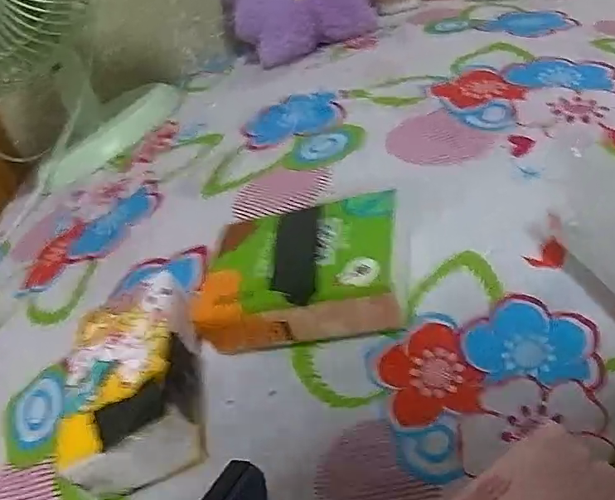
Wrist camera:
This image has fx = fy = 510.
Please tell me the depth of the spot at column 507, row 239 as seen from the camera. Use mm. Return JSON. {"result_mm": 181}
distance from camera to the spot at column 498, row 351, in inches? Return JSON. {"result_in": 5.7}
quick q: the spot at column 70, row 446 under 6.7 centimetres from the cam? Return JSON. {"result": false}
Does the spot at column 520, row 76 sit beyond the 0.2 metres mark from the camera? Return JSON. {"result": true}
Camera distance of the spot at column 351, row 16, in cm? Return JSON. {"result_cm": 46.1}
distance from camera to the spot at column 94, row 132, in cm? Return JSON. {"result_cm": 46.7}
